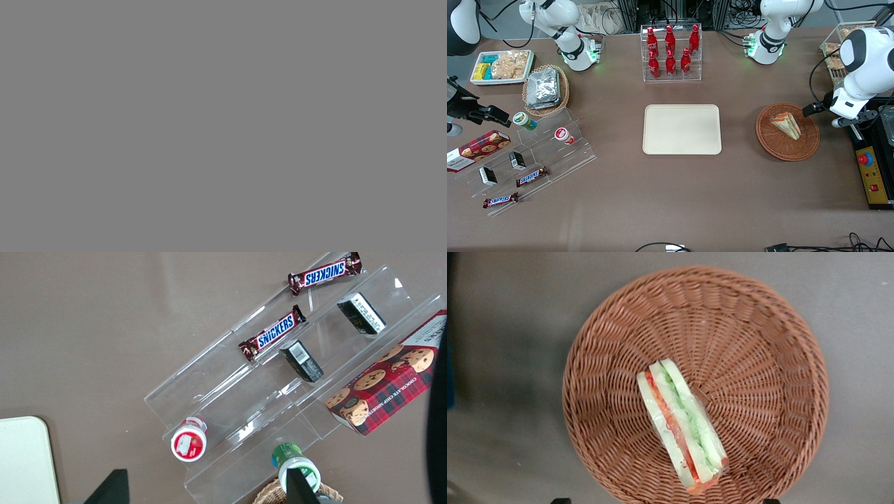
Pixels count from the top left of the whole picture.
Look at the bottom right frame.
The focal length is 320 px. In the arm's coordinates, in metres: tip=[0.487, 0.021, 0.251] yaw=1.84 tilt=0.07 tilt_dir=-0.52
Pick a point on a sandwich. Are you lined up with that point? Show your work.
Sandwich: pixel (680, 425)
Going straight down, the gripper lands at: (689, 414)
Error right in the image ≈ -0.009 m
Error up in the image ≈ -0.010 m
Image right, in the arm's axes = (cos(yaw), sin(yaw)) = (cos(1.84), sin(1.84)) = (-0.266, 0.964)
Image up, in the arm's axes = (-sin(yaw), cos(yaw)) = (-0.964, -0.266)
Move = error right × image right + error up × image up = -0.009 × (-0.266, 0.964) + (-0.010) × (-0.964, -0.266) = (0.012, -0.006) m
Target = tip + move = (0.487, 0.021) + (0.012, -0.006) = (0.499, 0.015) m
Length of the move = √(0.012² + (-0.006)²) = 0.013 m
Lined up (within 0.02 m)? 0.013 < 0.02, so yes
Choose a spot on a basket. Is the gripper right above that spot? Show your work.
Basket: pixel (758, 344)
Going straight down, the gripper lands at: (689, 414)
Error right in the image ≈ 0.078 m
Error up in the image ≈ 0.067 m
Image right, in the arm's axes = (cos(yaw), sin(yaw)) = (cos(1.84), sin(1.84)) = (-0.266, 0.964)
Image up, in the arm's axes = (-sin(yaw), cos(yaw)) = (-0.964, -0.266)
Move = error right × image right + error up × image up = 0.078 × (-0.266, 0.964) + 0.067 × (-0.964, -0.266) = (-0.085, 0.057) m
Target = tip + move = (0.487, 0.021) + (-0.085, 0.057) = (0.402, 0.078) m
Length of the move = √((-0.085)² + 0.057²) = 0.102 m
Lined up (within 0.02 m)? 0.102 ≥ 0.02, so no
